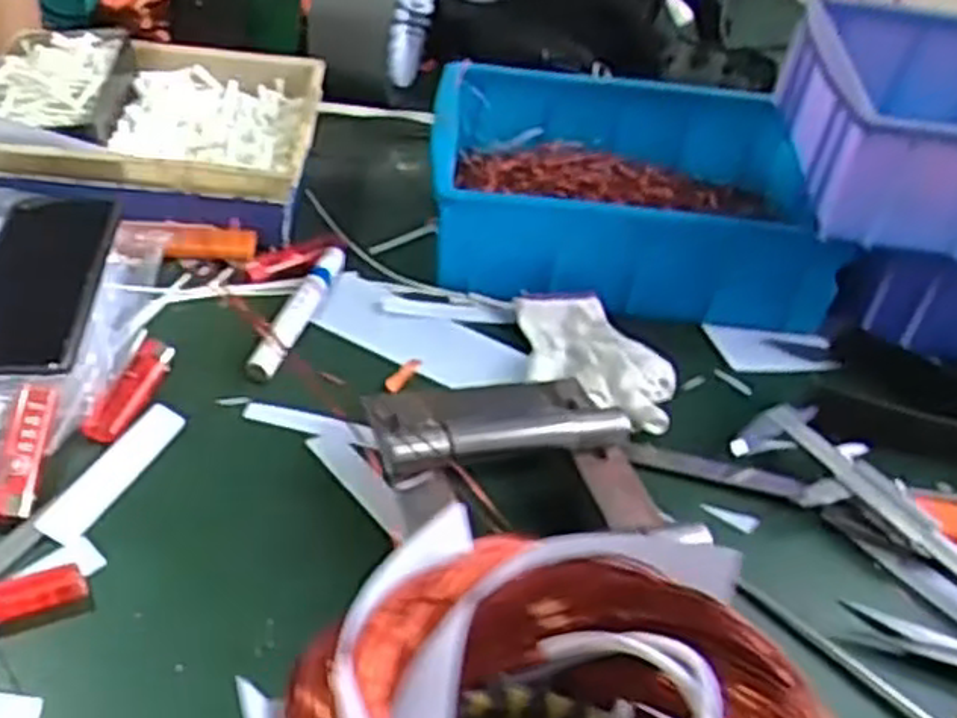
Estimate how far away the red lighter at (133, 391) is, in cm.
58.9
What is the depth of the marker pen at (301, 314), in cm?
65.3
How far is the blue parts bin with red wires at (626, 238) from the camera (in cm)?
71.6
